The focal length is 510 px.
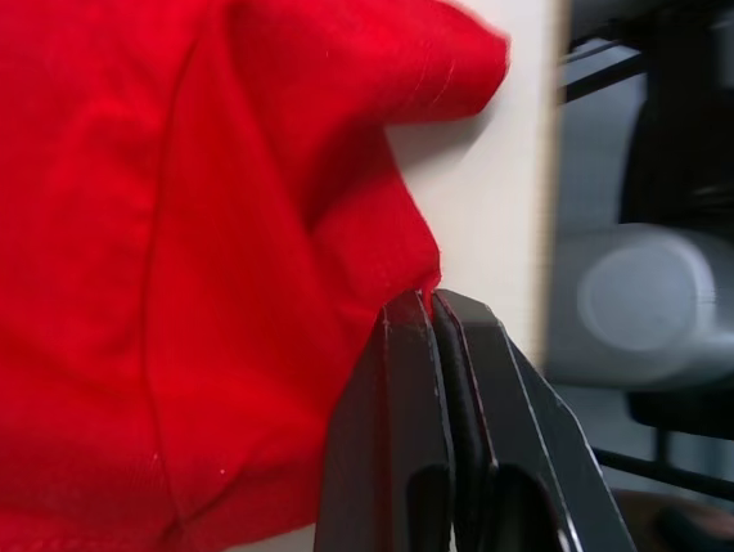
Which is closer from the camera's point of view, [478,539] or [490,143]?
[478,539]

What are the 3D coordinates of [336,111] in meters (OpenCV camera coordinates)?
(-0.006, -0.031, 0.095)

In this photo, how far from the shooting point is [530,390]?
67 millimetres

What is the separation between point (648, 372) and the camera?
10.07 inches

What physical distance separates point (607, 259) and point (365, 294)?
22.3 centimetres

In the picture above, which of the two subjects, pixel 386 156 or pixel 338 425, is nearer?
pixel 338 425

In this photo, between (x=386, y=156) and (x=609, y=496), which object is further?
(x=386, y=156)

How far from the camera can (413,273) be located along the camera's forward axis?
0.099 metres

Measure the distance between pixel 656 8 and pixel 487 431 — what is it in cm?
34.7

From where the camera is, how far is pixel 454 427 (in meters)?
0.065

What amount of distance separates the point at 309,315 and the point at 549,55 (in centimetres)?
9.2

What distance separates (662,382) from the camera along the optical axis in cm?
25.7

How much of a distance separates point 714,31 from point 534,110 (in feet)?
0.807

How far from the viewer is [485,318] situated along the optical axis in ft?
0.257

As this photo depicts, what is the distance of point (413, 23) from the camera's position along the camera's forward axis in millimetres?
100

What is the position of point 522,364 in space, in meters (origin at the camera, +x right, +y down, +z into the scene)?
(0.022, 0.012, 0.071)

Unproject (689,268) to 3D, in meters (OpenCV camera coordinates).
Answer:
(0.160, -0.004, 0.247)

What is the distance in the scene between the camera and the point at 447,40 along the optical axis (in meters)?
0.101

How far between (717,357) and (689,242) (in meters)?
0.058

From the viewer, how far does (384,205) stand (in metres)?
0.103
